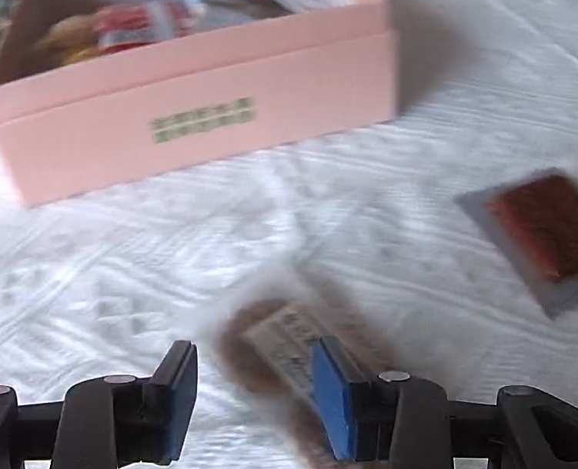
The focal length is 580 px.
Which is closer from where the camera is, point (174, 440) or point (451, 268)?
point (174, 440)

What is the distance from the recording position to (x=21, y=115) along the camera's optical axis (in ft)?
0.777

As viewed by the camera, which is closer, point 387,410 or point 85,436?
point 85,436

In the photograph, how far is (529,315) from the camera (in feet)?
0.627

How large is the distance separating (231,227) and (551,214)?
132 mm

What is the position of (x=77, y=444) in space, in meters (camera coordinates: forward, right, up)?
(0.077, -0.031, -0.031)

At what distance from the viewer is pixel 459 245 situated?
8.63 inches

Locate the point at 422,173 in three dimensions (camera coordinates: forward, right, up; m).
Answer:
(0.264, 0.063, 0.028)

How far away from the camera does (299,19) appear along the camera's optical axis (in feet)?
0.809

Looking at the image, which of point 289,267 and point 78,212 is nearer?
point 289,267

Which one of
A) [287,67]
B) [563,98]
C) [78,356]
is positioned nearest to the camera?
[78,356]

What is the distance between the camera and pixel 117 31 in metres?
0.292

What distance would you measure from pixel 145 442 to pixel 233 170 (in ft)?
0.626

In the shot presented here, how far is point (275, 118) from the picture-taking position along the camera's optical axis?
0.275 meters

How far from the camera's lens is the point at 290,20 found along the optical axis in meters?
0.246

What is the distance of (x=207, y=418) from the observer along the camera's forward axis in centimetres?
17.1

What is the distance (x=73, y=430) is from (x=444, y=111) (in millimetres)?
269

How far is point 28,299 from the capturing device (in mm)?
214

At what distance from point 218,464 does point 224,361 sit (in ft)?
0.125

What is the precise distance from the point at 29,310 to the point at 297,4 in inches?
8.80

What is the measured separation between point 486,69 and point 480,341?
211 millimetres

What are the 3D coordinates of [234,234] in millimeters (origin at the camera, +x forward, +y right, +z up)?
(230, -22, 0)

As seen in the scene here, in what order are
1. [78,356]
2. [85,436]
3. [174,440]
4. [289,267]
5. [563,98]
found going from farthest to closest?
[563,98] > [289,267] > [78,356] > [174,440] > [85,436]
